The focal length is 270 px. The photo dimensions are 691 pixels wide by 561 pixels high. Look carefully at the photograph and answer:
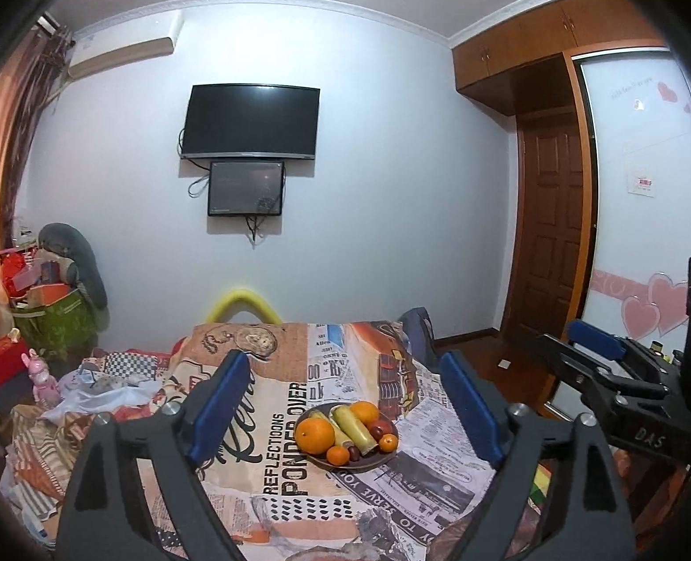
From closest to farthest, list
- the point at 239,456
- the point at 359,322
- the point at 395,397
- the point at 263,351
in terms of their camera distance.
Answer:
the point at 239,456
the point at 395,397
the point at 263,351
the point at 359,322

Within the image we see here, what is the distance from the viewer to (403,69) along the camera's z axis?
141.8cm

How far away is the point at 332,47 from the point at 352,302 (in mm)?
1676

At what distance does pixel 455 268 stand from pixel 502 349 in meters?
0.848

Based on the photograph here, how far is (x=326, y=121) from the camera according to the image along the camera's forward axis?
137.1 centimetres

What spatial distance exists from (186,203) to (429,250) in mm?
1542

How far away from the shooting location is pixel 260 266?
144.7cm

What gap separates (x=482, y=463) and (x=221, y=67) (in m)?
1.963

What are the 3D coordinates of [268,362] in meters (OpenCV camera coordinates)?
(-0.202, 0.213, 0.667)

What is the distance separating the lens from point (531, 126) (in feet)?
5.194

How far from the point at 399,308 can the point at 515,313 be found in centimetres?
110.5

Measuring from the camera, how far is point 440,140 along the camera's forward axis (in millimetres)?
1631

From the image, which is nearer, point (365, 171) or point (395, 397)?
point (395, 397)

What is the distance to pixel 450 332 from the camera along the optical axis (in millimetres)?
2053

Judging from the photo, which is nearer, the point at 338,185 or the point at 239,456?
the point at 239,456

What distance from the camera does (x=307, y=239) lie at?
1500 millimetres

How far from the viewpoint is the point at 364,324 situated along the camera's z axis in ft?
2.906

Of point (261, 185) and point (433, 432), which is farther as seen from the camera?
point (261, 185)

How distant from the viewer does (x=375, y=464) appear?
384 mm

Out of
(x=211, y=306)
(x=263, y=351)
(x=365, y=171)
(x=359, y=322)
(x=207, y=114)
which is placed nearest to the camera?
(x=263, y=351)

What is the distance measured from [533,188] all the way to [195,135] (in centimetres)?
237.8

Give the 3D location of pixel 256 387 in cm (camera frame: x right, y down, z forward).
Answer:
(-20.5, 24.7, 56.7)

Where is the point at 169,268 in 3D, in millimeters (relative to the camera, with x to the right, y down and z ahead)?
(-968, -64, 1265)
